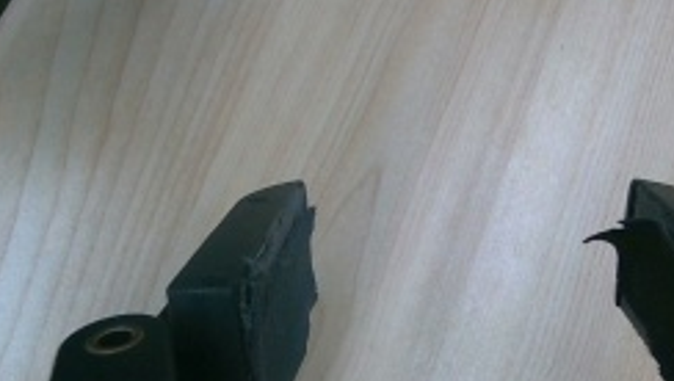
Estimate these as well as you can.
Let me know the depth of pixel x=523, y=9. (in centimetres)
22.3 centimetres.
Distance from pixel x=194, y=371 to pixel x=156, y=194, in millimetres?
125 millimetres.
